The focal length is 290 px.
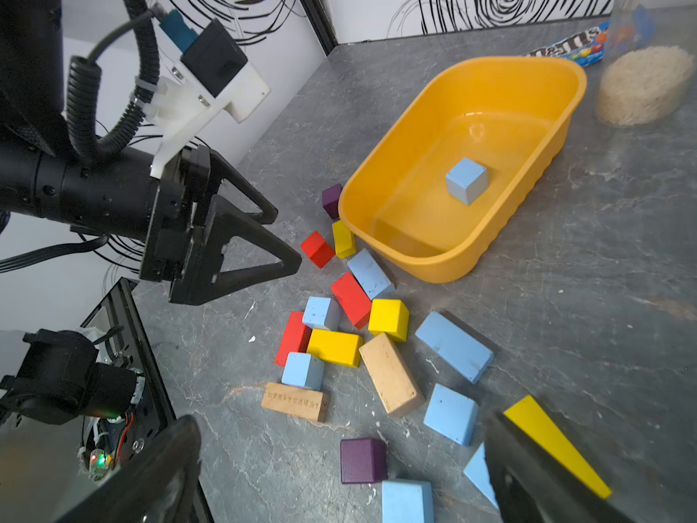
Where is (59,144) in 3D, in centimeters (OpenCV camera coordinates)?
(-15.5, -5.9, 15.1)

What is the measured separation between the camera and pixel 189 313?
46.9cm

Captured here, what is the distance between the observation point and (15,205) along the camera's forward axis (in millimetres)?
156

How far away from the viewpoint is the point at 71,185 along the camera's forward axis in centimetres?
15.8

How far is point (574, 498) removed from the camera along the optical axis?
0.063 meters

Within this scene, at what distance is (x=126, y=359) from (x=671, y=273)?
665 millimetres

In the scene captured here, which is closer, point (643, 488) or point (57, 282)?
point (643, 488)

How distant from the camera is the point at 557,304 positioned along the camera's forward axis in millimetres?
250

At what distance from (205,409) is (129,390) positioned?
0.134m

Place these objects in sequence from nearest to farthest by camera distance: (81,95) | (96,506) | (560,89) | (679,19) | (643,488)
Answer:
(96,506) → (81,95) → (643,488) → (679,19) → (560,89)

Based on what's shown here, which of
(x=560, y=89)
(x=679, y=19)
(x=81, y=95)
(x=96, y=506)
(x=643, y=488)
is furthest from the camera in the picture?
(x=560, y=89)

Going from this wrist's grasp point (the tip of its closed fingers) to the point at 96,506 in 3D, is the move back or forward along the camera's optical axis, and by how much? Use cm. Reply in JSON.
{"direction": "back", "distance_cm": 3.7}

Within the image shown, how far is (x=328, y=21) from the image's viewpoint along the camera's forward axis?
0.714 meters

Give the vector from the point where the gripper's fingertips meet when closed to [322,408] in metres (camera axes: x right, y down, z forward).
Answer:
(-0.024, 0.084, 0.190)

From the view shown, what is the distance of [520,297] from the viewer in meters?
0.264

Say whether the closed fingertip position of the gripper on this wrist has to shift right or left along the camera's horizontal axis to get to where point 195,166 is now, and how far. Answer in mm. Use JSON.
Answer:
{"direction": "left", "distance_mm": 101}

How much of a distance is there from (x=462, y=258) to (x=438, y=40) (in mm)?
451

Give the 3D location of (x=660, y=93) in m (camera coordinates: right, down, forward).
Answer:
(0.274, -0.138, 0.264)

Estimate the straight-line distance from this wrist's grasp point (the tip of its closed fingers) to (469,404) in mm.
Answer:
159

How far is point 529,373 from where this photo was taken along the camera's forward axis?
0.236 meters

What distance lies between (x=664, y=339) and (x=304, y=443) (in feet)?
0.983

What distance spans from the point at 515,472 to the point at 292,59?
83.7cm

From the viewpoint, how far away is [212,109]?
16.8cm

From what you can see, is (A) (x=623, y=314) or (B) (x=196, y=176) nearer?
(B) (x=196, y=176)

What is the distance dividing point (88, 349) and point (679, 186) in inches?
25.58

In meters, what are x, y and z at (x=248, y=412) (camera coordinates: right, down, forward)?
(-0.116, 0.162, 0.334)

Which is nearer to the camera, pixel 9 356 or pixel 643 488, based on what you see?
pixel 643 488
